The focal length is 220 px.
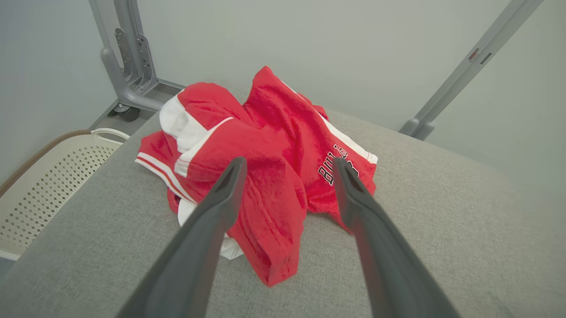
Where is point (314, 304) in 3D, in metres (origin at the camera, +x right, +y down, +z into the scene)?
(0.030, 0.145, 0.202)

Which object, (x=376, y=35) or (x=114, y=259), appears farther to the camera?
(x=376, y=35)

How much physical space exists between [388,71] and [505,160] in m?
0.557

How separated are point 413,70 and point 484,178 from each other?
0.352 meters

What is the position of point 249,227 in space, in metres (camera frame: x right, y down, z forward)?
(-0.026, 0.060, 0.172)

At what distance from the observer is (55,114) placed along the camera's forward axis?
1.524ft

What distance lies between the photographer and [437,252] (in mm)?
258

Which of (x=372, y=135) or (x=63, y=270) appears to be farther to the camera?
(x=372, y=135)

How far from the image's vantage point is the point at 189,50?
677mm

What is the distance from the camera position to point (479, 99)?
60.4cm

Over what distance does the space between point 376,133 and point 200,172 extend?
1.087 ft

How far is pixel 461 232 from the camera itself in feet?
0.928

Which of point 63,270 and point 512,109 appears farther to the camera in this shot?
point 512,109

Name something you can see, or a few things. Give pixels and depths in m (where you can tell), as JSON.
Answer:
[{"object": "garment", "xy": [274, 132]}, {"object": "cream perforated basket", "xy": [44, 176], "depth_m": 0.444}]

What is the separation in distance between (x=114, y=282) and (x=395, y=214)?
0.315 meters

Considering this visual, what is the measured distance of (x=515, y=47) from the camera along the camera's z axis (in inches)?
19.45

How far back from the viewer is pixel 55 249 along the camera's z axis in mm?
191

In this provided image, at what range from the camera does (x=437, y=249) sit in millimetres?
260
